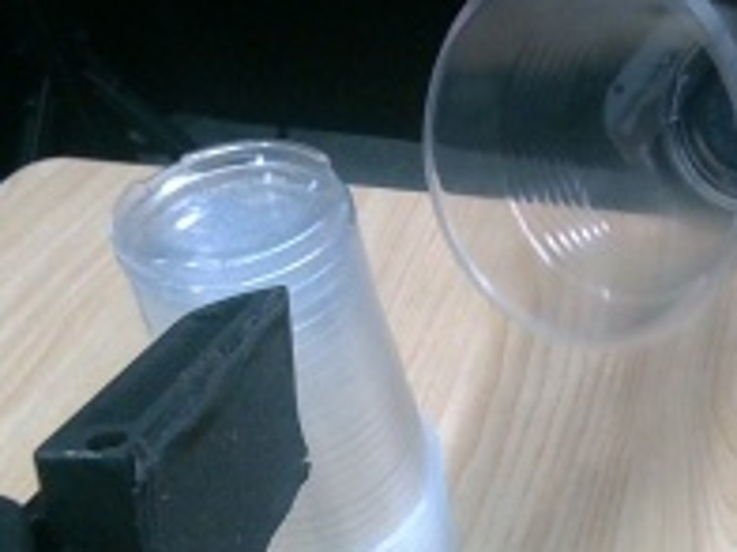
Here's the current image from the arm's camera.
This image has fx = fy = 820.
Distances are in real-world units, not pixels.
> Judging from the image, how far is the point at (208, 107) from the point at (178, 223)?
about 145.8 centimeters
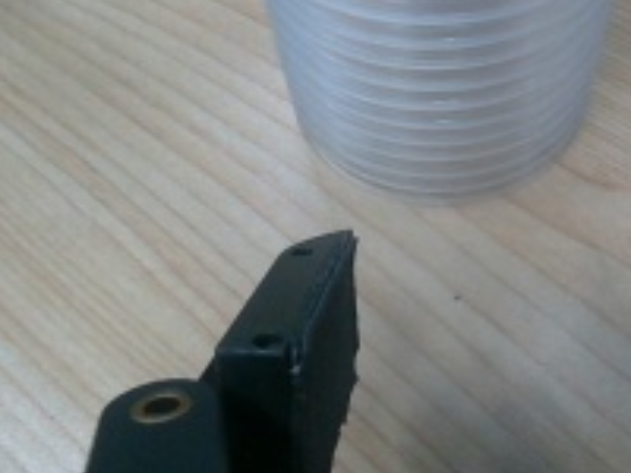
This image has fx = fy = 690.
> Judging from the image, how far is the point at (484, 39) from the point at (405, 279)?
about 5.1 centimeters
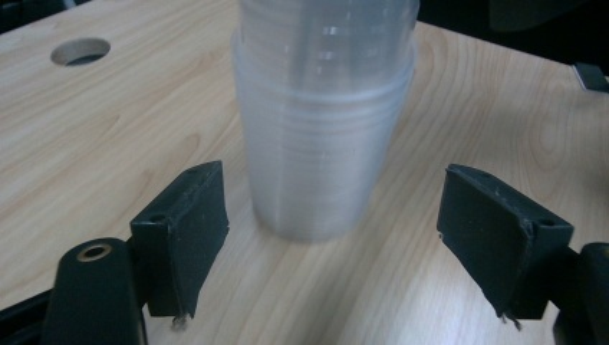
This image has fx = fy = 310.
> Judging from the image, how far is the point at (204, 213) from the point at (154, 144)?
about 15.9 centimeters
